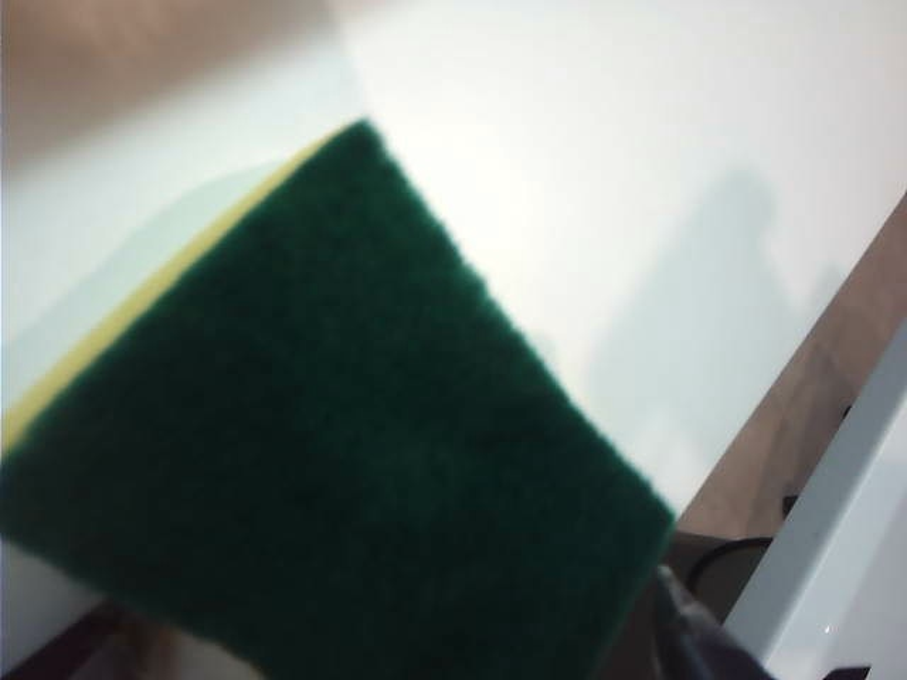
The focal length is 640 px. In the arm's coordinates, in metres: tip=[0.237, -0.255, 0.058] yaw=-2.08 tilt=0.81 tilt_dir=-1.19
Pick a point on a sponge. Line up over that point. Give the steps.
Sponge: at (301, 530)
Spot straight below the gripper: (321, 552)
Offset right in the picture ≈ -0.015 m
Offset up in the picture ≈ 0.011 m
Picture right, in the arm's axes = (cos(yaw), sin(yaw)) = (cos(-2.08), sin(-2.08)) = (-0.487, -0.873)
Picture up, in the arm's axes = (-sin(yaw), cos(yaw)) = (0.873, -0.487)
Move = offset right × picture right + offset up × picture up = -0.015 × (-0.487, -0.873) + 0.011 × (0.873, -0.487) = (0.017, 0.008) m
Target = tip + move = (0.237, -0.255) + (0.017, 0.008) = (0.254, -0.247) m
Length of the move = √(0.017² + 0.008²) = 0.019 m
Already lined up (within 0.02 m)? 0.019 < 0.02, so yes
